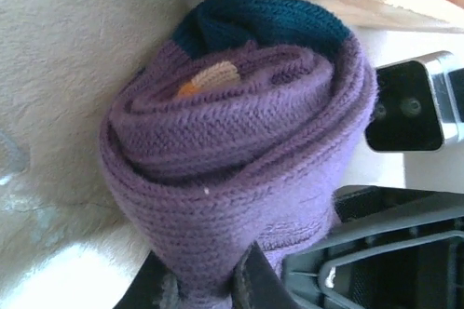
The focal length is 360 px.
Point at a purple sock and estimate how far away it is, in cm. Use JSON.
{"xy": [238, 144], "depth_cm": 6.7}
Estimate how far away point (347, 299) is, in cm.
12.7
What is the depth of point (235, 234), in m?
0.063
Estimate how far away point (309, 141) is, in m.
0.068
